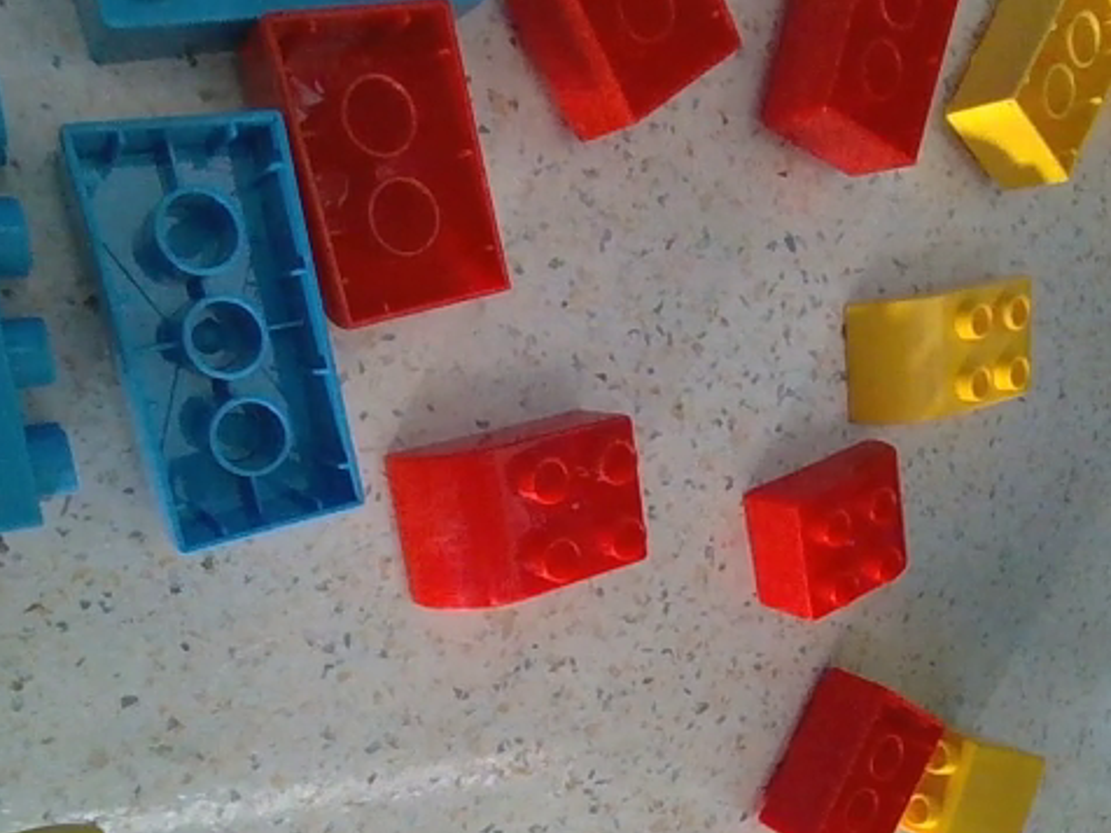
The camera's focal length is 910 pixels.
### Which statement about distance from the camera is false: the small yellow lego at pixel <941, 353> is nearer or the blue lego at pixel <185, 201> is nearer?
the small yellow lego is nearer

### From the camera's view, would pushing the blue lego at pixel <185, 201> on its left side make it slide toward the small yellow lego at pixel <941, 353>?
yes

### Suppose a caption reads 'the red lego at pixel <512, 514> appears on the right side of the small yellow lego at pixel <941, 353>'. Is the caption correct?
no

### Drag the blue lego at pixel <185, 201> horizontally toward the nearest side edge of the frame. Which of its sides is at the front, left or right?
left

